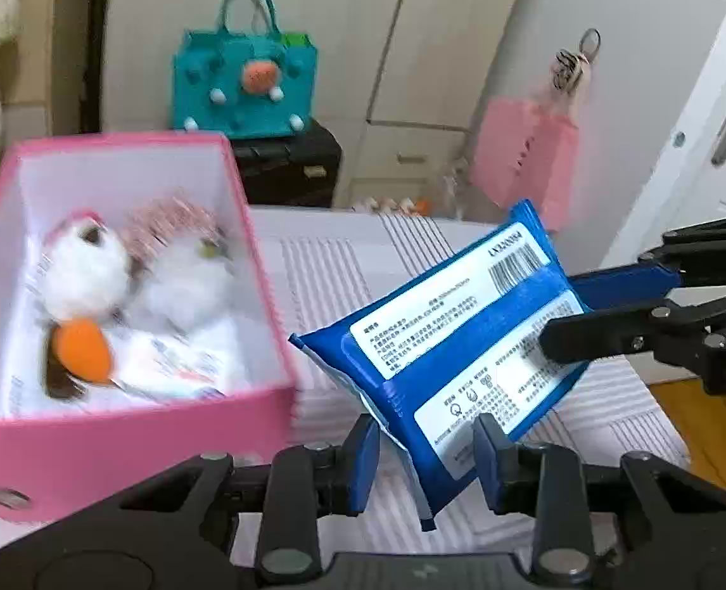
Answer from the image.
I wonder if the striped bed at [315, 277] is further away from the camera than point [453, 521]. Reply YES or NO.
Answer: YES.
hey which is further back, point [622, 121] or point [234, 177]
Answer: Point [622, 121] is deeper.
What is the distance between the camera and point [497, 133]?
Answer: Roughly 111.2cm.
